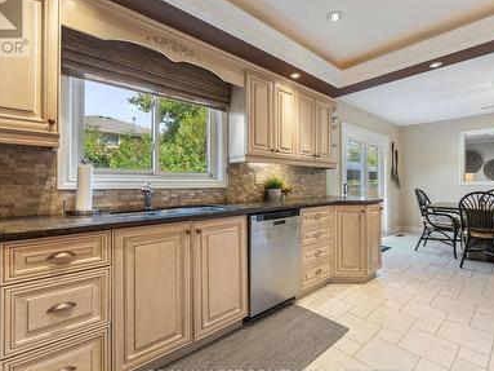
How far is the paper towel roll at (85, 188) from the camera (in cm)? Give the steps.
Edges: (85, 159), (84, 211)
Physical span ~ 33.8 cm
Span in the image = sqrt((85 - 84)**2 + (211 - 159)**2) = 52 px
Focal length ~ 270 px
Depth = focal length * physical span / span in the image = 270 * 33.8 / 52 = 175.5 cm
